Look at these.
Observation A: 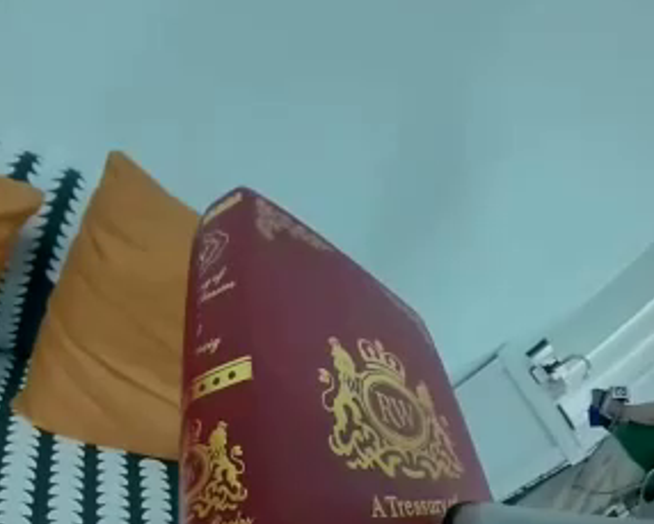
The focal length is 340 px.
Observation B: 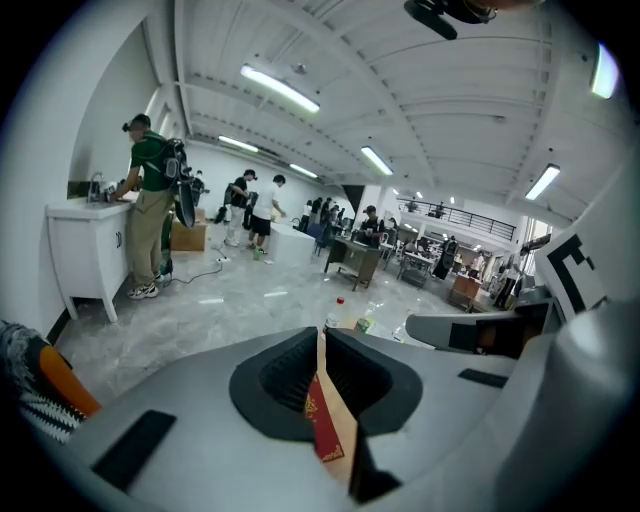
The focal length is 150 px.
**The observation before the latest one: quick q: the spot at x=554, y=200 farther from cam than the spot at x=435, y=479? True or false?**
true

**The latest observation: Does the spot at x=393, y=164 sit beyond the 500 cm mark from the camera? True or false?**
false

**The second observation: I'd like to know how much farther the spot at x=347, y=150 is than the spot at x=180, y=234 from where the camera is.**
160.2 cm behind.

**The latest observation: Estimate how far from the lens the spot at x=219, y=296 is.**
The depth is 136.7 cm.

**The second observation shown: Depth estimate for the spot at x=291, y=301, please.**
It's 172.0 cm away.

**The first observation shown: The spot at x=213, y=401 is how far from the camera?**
Looks like 8.4 cm.

